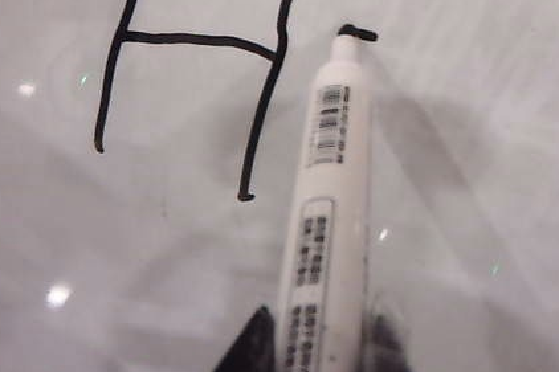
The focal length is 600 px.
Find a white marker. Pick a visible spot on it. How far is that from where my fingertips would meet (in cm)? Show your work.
Where the fingertips would meet: pixel (312, 333), depth: about 9.6 cm
White marker: pixel (325, 265), depth: about 10.0 cm
Ahead = object depth - fingertip depth = 10.0 - 9.6 = 0.4 cm
Right of the fingertips: about 0.2 cm
Down from the fingertips: about -0.9 cm
Distance = sqrt(ahead^2 + right^2 + down^2) = sqrt(0.4^2 + 0.2^2 + (-0.9)^2) = 1.0 cm
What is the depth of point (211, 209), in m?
0.198
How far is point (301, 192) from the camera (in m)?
0.116
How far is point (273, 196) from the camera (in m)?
0.190
